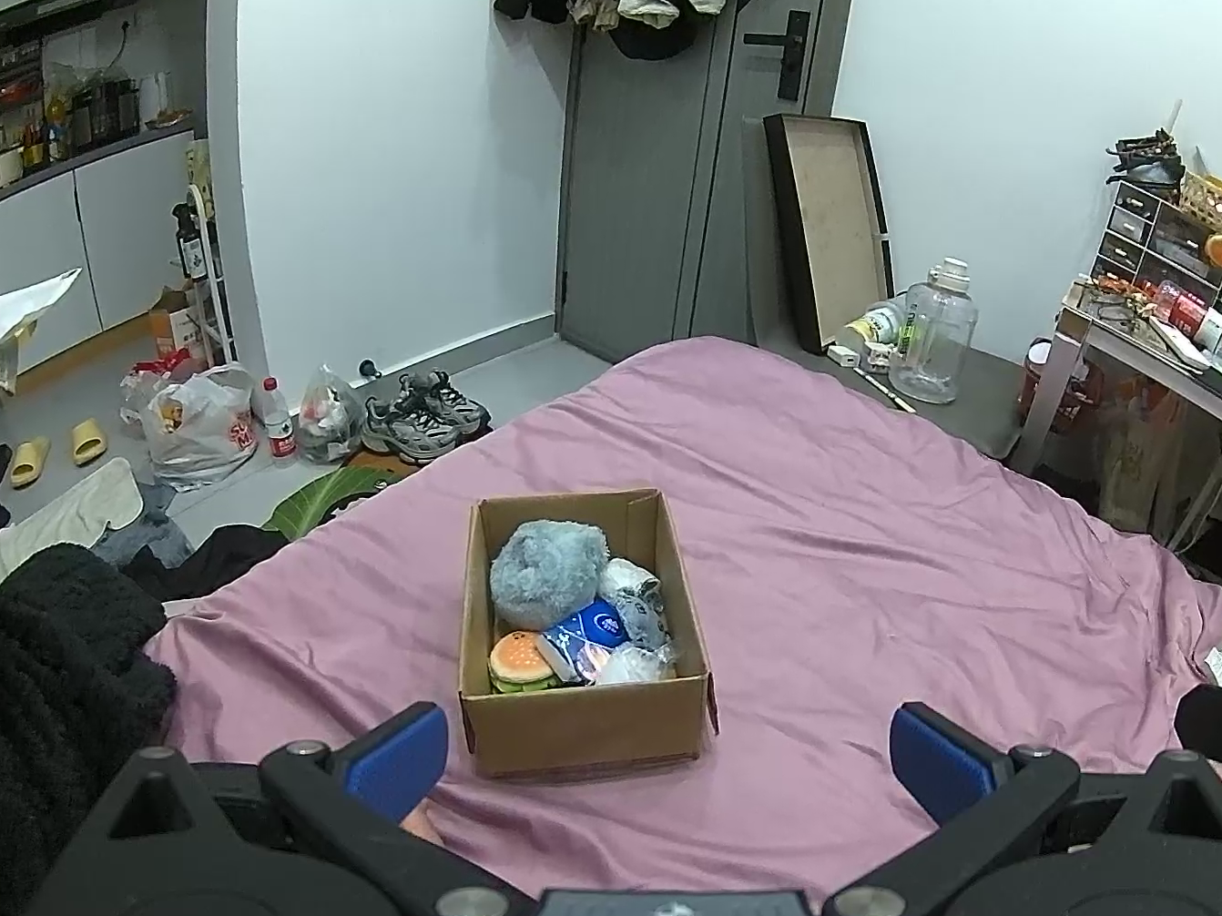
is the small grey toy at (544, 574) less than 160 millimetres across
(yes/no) Yes
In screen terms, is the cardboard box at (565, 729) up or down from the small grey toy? Down
